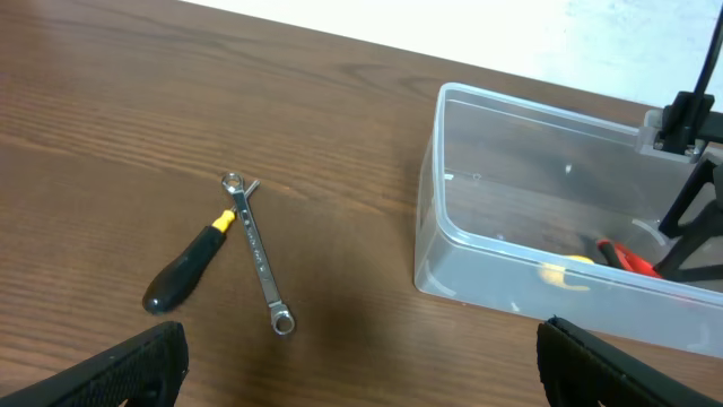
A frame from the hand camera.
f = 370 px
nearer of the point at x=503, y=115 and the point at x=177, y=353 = point at x=177, y=353
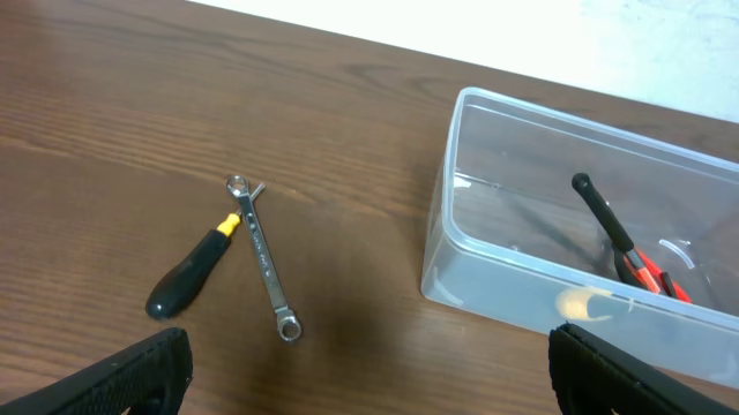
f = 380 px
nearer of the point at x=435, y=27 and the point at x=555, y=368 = point at x=555, y=368
